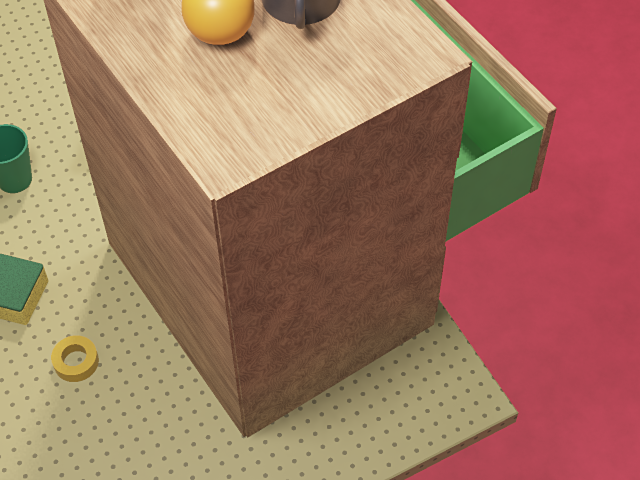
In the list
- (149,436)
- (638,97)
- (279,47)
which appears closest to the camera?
(279,47)

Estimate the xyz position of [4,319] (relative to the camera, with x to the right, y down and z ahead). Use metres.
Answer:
(-0.415, 0.105, 1.591)

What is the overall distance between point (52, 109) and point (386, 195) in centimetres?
72.6

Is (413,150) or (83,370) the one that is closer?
(413,150)

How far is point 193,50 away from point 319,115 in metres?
0.15

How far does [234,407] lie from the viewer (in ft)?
4.78

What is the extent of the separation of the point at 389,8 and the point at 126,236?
494mm

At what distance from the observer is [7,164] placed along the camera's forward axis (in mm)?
1643

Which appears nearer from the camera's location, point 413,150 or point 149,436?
point 413,150

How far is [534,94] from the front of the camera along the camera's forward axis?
54.36 inches

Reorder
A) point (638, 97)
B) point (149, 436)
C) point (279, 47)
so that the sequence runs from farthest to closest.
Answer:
point (638, 97) > point (149, 436) > point (279, 47)

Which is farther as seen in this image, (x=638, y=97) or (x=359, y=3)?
(x=638, y=97)

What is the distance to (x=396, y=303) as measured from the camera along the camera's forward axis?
1.47m

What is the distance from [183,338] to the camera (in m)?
1.52

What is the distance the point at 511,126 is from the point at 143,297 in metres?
0.54

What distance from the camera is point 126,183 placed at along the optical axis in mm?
1369

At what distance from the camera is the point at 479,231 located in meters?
2.57

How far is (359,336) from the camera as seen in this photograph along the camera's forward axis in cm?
147.5

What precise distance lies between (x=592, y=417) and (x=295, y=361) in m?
1.07

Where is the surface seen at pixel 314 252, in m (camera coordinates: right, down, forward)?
(-0.006, 0.013, 1.260)

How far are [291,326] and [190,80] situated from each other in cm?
32.3

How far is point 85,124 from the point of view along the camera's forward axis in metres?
1.41

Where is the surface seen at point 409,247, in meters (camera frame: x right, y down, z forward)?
(0.102, 0.009, 1.381)
